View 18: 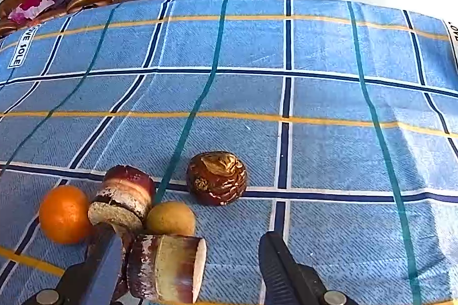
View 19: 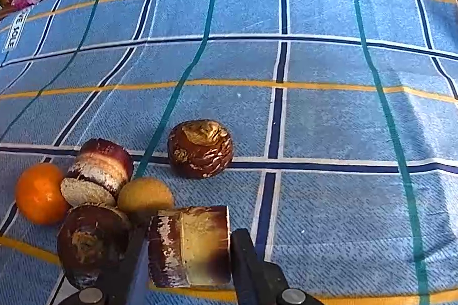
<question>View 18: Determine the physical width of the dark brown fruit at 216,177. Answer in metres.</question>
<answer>0.037 m</answer>
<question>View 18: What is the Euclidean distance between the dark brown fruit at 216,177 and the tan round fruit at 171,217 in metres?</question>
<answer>0.038 m</answer>
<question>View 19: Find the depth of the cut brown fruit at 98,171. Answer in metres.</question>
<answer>0.151 m</answer>
